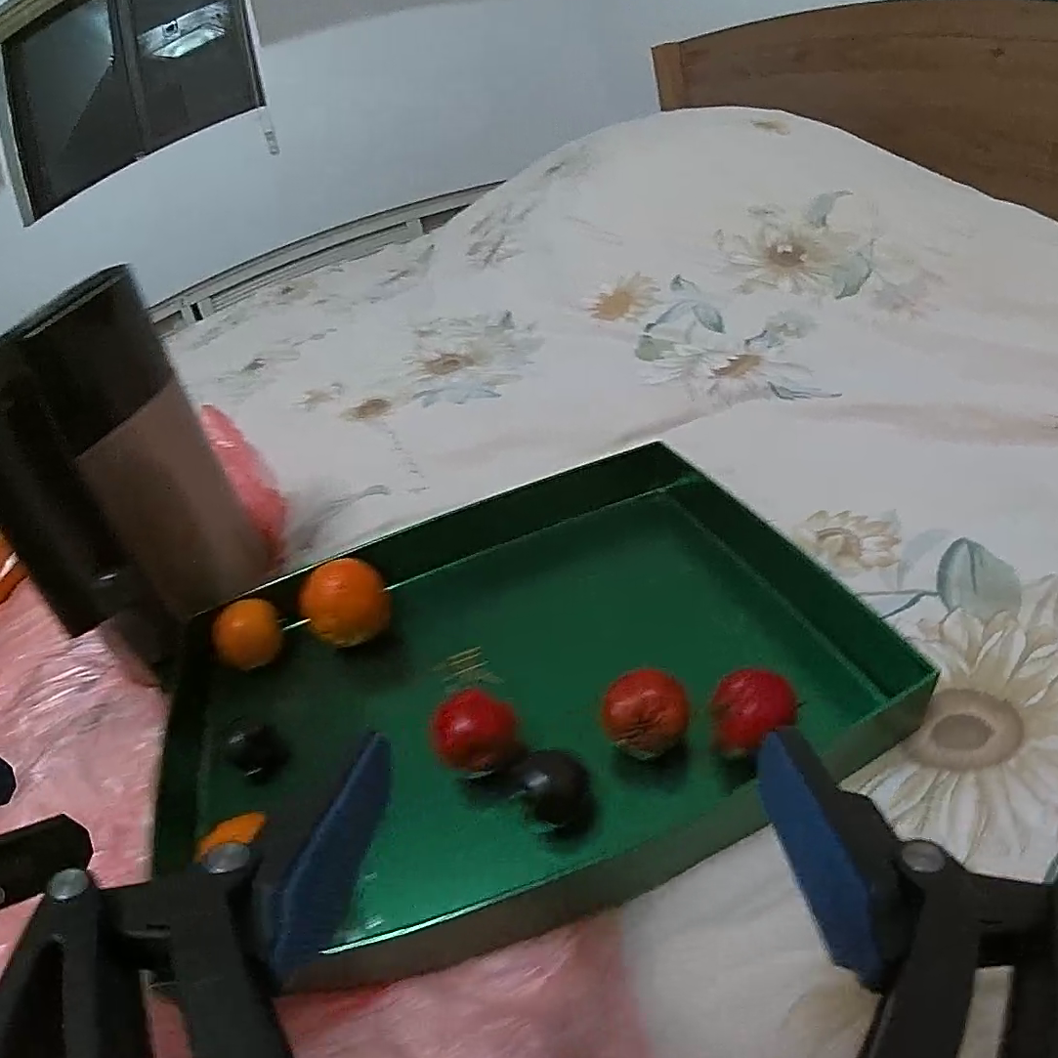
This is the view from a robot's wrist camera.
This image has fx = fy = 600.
> Can you tell how far the red fruit at column 643, row 705 is from the camera (centimeters)? Just the number.
20
> Give me the range from the camera to the green tray. Use centimeters. Just the number.
31
> What gripper opening do I need for the red fruit at column 643, row 705 (centimeters)? Just the number.
3
